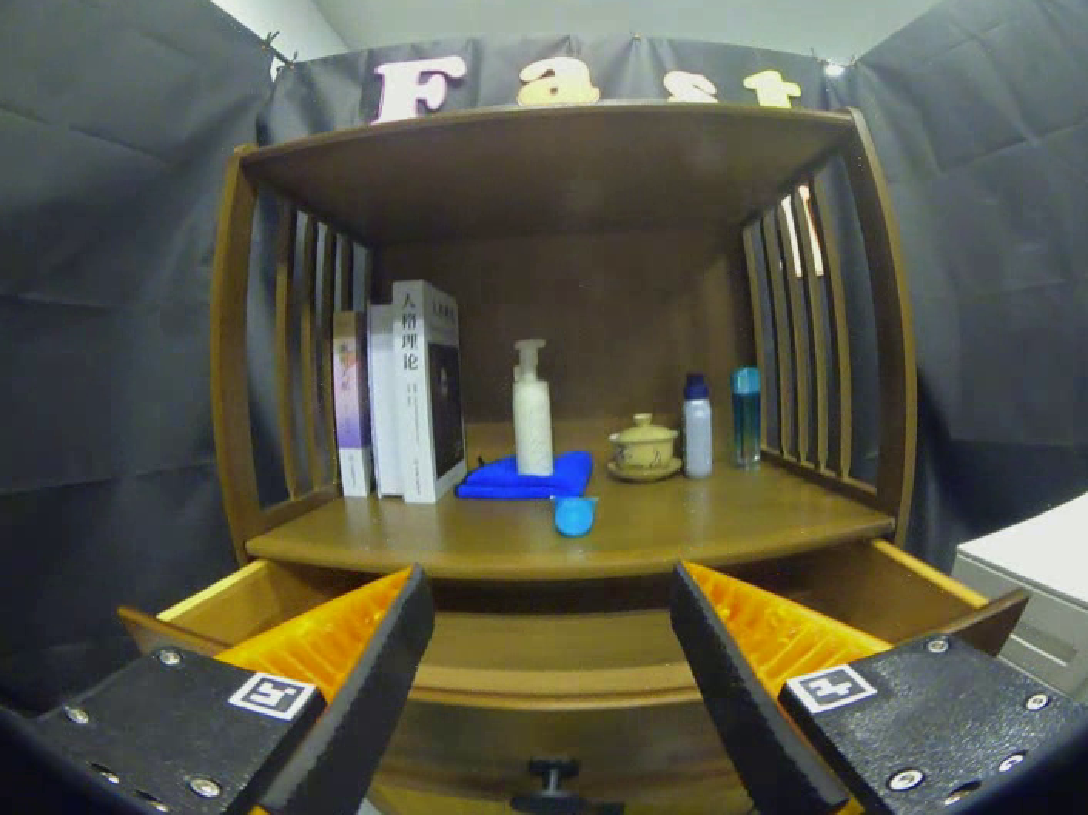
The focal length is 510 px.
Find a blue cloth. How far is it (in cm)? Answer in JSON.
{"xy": [492, 481], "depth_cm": 54.0}
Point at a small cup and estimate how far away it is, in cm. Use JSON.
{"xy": [574, 507], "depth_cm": 40.0}
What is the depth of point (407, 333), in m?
0.522
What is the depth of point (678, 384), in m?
0.687
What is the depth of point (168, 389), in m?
0.820
